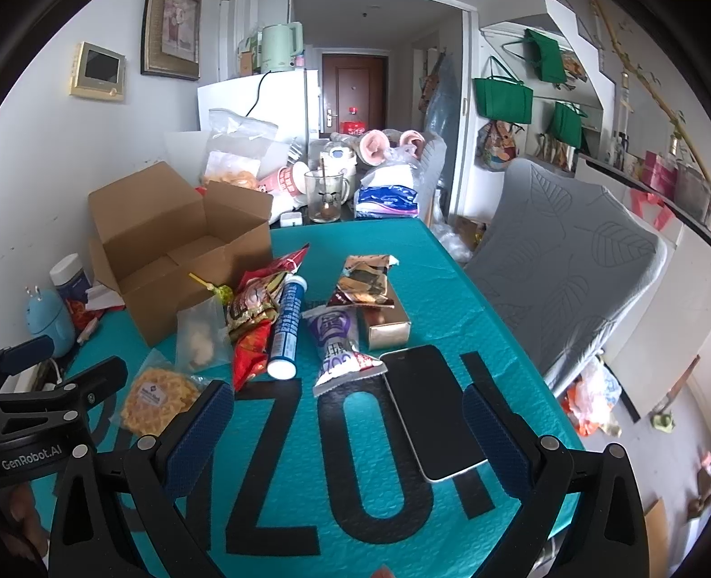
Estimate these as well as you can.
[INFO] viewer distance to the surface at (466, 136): 1694 millimeters
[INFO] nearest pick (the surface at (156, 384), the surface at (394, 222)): the surface at (156, 384)
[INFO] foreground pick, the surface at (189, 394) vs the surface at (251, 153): the surface at (189, 394)
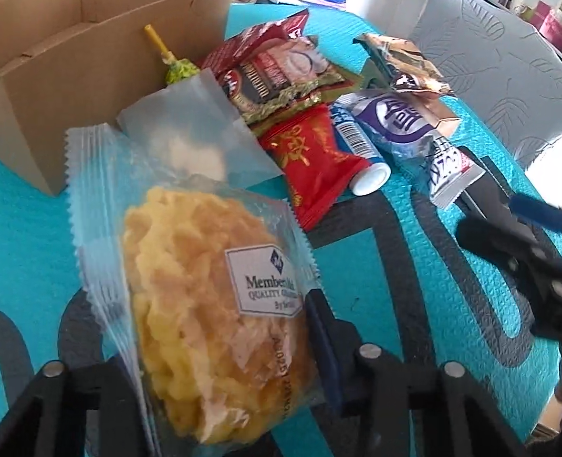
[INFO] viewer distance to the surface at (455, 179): 177 millimeters
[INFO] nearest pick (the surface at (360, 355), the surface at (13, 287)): the surface at (360, 355)
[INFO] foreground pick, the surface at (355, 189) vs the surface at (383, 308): the surface at (383, 308)
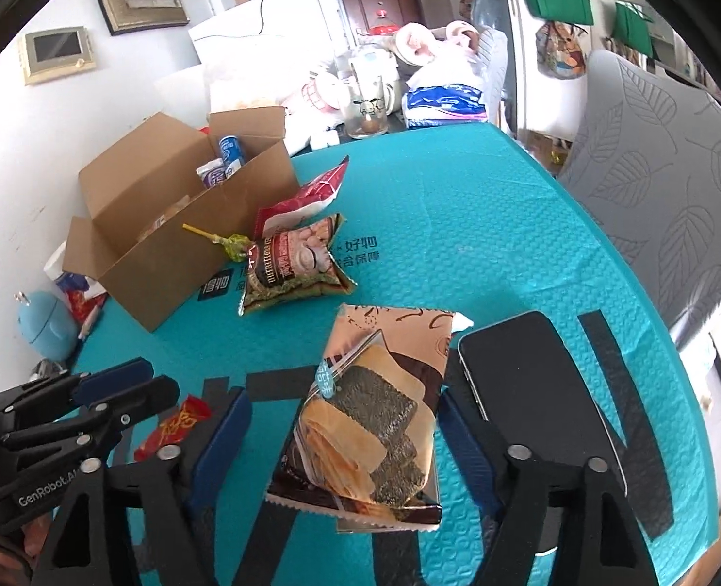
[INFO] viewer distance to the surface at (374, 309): 138 millimeters
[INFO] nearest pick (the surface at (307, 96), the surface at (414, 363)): the surface at (414, 363)
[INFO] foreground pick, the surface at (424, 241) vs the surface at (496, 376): the surface at (496, 376)
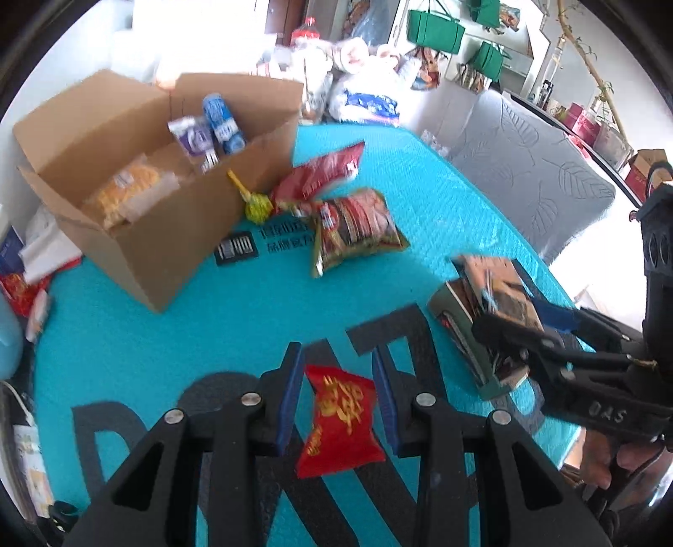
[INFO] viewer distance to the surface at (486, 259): 176 millimeters
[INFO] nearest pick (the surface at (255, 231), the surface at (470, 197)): the surface at (255, 231)
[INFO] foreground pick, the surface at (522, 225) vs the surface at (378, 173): the surface at (378, 173)
